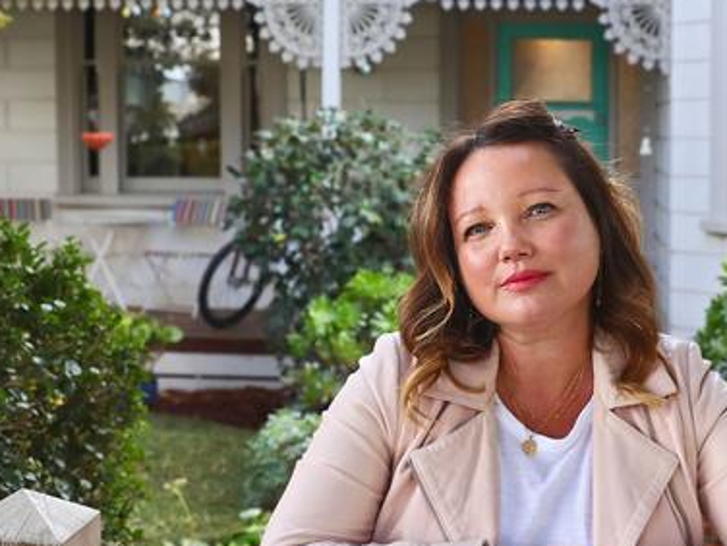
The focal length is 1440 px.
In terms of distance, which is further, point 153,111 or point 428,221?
point 153,111

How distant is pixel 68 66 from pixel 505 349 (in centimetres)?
1115

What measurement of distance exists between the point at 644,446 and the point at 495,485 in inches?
9.0

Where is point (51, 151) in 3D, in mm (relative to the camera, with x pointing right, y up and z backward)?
(-2773, 1074, -12761)

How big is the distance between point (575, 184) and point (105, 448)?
202cm

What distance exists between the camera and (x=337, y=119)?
964 centimetres

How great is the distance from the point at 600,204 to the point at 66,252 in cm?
192

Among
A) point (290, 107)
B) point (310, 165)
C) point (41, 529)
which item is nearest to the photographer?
point (41, 529)

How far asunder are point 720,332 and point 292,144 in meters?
4.30

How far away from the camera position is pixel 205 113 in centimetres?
1300

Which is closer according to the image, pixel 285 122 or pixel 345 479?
pixel 345 479

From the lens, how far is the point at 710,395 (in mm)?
2168

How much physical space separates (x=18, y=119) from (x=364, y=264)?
501cm

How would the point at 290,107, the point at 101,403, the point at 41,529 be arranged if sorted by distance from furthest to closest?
the point at 290,107
the point at 101,403
the point at 41,529

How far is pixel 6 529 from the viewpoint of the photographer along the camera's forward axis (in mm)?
2087

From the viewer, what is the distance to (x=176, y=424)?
9758mm

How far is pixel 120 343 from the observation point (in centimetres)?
400

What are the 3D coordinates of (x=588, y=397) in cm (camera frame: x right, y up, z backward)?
(36, -20, -228)

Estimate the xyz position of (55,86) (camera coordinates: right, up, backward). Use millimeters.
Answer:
(-2739, 1657, -12748)

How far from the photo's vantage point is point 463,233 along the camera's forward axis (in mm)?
2252

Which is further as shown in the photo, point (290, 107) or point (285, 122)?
point (290, 107)

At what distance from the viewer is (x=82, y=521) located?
217 cm

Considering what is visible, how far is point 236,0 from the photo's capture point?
37.2 ft
